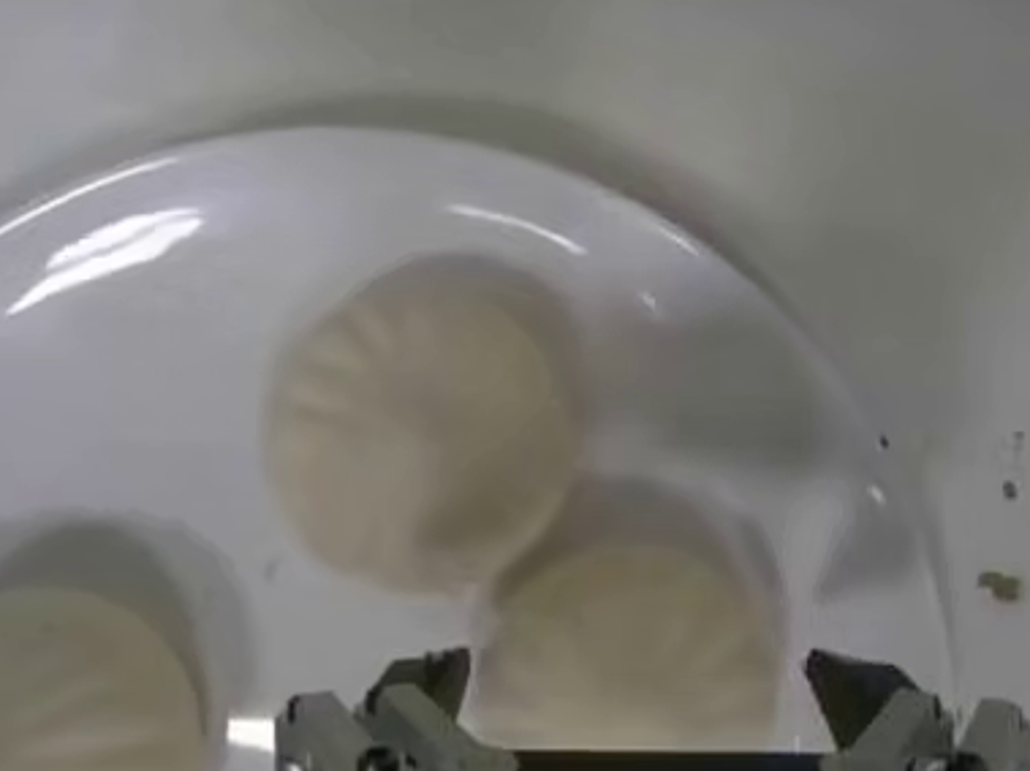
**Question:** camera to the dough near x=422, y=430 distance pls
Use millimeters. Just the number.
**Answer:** 245

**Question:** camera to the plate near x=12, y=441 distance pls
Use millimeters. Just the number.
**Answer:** 225

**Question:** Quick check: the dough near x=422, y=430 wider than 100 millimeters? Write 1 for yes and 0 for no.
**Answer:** 0

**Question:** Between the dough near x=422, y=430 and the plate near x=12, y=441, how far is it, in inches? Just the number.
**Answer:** 4.0

